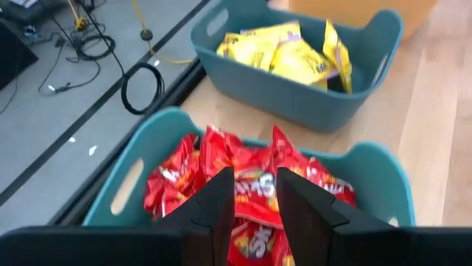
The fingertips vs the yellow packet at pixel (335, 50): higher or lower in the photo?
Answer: lower
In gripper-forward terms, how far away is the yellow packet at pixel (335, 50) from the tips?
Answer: 172 mm
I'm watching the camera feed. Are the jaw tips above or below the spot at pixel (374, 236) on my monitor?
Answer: above
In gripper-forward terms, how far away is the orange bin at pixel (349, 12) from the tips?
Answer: 261 mm
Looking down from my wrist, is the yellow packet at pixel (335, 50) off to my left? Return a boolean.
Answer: false
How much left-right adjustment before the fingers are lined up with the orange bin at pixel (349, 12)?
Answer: right by 140 mm
